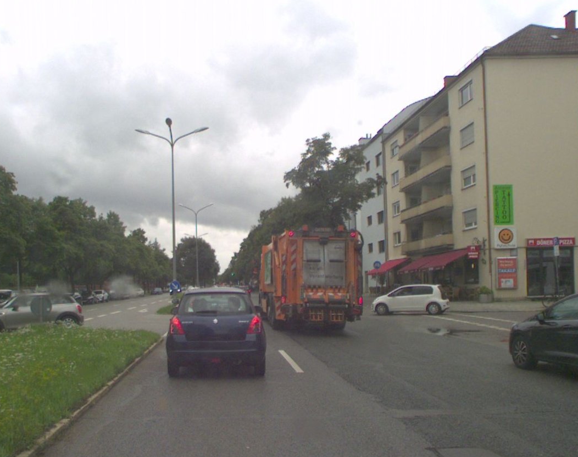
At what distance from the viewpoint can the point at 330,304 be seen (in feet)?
51.6

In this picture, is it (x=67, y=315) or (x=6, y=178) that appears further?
(x=6, y=178)

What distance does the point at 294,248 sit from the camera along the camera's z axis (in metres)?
16.0

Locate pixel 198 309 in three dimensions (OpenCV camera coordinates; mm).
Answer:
(-1581, 1365, 8890)

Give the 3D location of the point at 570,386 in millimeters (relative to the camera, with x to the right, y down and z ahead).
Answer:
(4104, 2346, 8316)

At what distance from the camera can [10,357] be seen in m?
8.32

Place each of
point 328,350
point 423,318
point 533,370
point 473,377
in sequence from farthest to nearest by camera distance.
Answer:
point 423,318
point 328,350
point 533,370
point 473,377

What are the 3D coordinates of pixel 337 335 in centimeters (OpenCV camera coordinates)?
(137, 320, 1608)

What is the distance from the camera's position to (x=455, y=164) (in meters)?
39.3

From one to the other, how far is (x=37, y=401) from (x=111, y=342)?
5805 mm

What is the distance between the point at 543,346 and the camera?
371 inches

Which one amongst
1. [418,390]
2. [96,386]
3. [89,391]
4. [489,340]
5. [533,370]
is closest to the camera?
[89,391]

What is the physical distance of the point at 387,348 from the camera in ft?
41.8

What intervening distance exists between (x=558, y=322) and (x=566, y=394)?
191 centimetres

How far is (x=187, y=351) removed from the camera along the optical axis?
331 inches

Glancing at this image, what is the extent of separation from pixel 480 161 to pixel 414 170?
13.2m

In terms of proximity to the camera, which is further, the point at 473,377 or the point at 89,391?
the point at 473,377

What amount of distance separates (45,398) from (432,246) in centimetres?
3866

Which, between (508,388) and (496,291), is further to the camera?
(496,291)

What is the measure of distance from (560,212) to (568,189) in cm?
145

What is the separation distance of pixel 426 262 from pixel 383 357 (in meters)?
29.9

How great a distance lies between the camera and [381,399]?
688 centimetres

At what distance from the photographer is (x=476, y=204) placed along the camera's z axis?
1425 inches
